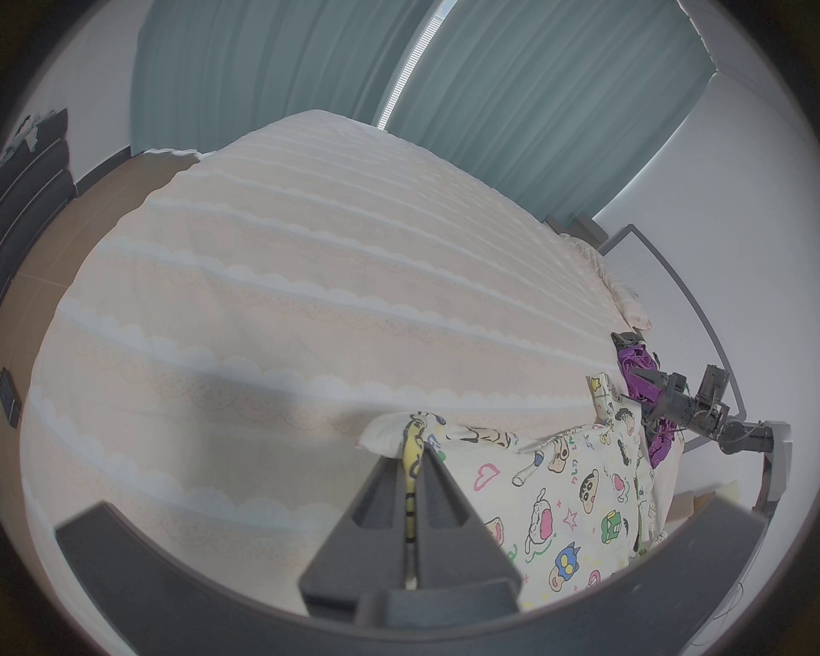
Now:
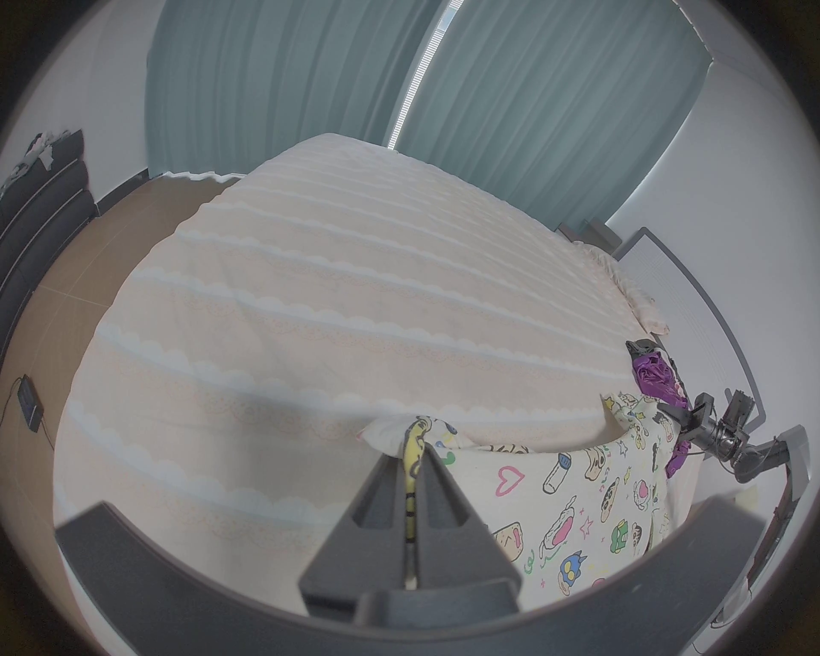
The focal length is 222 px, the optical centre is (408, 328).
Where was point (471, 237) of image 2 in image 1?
[461, 218]
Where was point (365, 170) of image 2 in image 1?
[353, 146]
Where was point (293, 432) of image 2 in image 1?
[260, 420]
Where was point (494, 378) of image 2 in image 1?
[487, 362]
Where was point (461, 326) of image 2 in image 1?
[452, 305]
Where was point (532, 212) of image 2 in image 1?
[520, 202]
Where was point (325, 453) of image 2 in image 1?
[298, 445]
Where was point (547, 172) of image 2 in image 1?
[538, 164]
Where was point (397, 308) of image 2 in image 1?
[383, 282]
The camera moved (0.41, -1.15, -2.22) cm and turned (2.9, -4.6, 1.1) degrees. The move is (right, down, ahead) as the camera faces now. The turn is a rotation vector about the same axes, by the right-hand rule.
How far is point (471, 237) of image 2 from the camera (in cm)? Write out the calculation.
Match in image 1: (461, 218)
Lens distortion: too large to triangulate
Depth: about 44.0 cm
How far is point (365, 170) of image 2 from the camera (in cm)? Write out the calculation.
Match in image 1: (353, 146)
Lens distortion: too large to triangulate
Depth: about 48.7 cm
